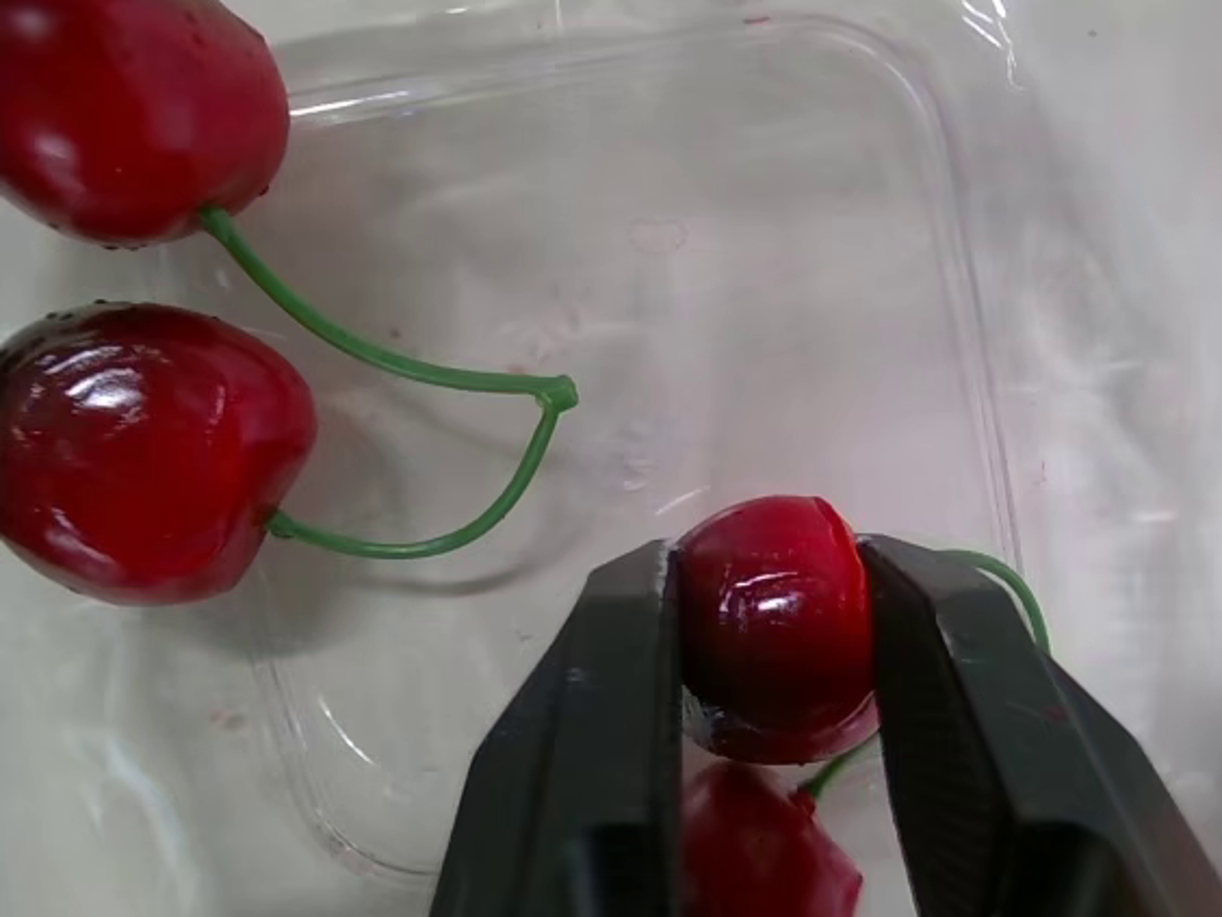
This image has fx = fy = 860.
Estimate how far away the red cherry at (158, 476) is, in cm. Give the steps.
Actual size ≈ 3.3 cm
Edges: (158, 306), (158, 603)
Size in pixels = 603 - 306 = 297 px
Depth = focal length * actual size / size in pixels = 860 * 3.3 / 297 = 9.6 cm
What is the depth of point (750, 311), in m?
0.116
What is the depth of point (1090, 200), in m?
0.120
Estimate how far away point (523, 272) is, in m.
0.112
